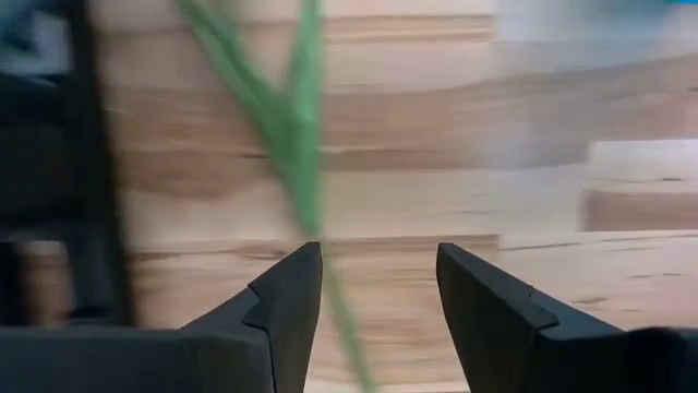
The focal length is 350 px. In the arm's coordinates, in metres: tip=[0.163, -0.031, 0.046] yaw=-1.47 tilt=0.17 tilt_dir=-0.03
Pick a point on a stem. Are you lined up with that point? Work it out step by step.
Stem: at (291, 130)
Spot straight below the gripper: (368, 211)
Gap right in the picture ≈ -0.037 m
Gap up in the picture ≈ 0.041 m
Picture right, in the arm's axes = (cos(yaw), sin(yaw)) = (cos(-1.47), sin(-1.47)) = (0.101, -0.995)
Picture up, in the arm's axes = (-sin(yaw), cos(yaw)) = (0.995, 0.101)
Move = gap right · picture right + gap up · picture up = -0.037 · (0.101, -0.995) + 0.041 · (0.995, 0.101) = (0.037, 0.041) m
New position = tip + move = (0.163, -0.031) + (0.037, 0.041) = (0.200, 0.010) m
Distance to move = √(0.037² + 0.041²) = 0.055 m
Lined up (within 0.02 m)? 0.055 ≥ 0.02, so no
